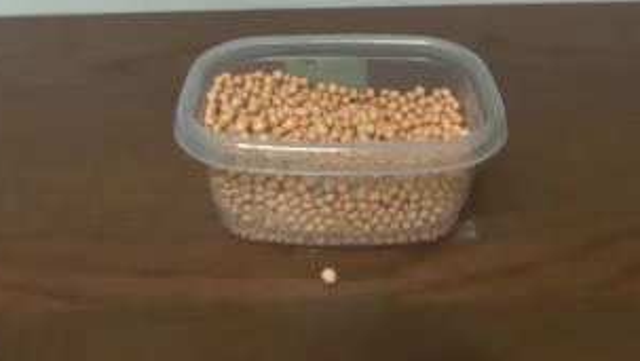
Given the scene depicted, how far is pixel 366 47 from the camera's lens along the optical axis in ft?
1.289

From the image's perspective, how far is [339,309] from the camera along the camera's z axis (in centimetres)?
32.4

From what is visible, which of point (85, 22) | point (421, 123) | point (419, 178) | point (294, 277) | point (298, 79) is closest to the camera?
point (419, 178)

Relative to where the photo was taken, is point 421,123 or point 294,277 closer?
point 294,277

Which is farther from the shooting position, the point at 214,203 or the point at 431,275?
the point at 214,203

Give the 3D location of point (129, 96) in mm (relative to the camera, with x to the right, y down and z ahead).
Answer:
(-136, -60, 482)

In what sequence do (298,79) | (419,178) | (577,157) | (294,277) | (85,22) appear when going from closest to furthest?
1. (419,178)
2. (294,277)
3. (298,79)
4. (577,157)
5. (85,22)

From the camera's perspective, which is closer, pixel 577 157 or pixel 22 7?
pixel 577 157

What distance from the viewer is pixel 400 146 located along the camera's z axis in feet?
1.011

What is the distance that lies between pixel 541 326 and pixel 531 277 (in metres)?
0.031

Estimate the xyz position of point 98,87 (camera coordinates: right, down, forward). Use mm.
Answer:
(-163, -68, 494)

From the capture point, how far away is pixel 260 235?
35.3 centimetres

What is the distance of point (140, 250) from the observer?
35.5cm

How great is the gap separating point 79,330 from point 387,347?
0.455 feet

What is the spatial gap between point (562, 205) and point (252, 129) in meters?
0.178

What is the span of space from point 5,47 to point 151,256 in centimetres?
30.1

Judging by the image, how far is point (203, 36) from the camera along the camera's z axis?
558 mm

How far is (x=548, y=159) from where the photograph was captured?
0.423 m

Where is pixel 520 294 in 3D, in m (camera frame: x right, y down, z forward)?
(0.094, 0.053, 0.332)

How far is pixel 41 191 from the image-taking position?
395 millimetres

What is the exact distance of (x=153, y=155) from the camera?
0.423 metres

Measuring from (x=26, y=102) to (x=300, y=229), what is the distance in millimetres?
254

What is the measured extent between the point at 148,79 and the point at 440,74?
0.748ft
